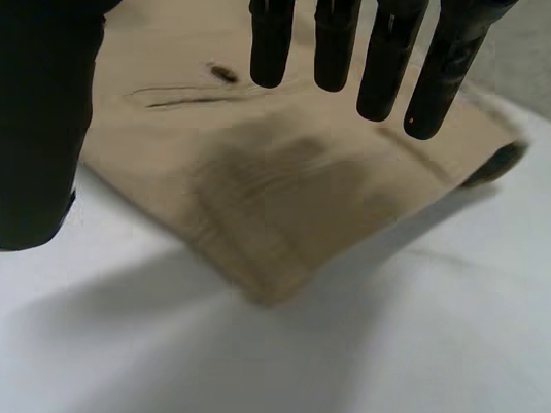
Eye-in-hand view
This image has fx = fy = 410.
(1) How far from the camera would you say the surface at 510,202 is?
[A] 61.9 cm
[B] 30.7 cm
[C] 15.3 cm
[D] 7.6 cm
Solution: [B] 30.7 cm
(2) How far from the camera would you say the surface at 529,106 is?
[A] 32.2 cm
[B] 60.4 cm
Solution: [B] 60.4 cm
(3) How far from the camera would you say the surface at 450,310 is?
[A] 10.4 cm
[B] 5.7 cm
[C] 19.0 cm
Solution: [C] 19.0 cm
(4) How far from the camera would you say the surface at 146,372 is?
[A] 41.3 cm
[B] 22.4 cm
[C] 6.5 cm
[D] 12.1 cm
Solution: [D] 12.1 cm
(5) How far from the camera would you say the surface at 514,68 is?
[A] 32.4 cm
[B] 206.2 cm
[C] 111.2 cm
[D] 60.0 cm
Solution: [D] 60.0 cm
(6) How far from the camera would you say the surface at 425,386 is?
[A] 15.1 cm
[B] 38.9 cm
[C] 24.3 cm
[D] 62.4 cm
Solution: [A] 15.1 cm
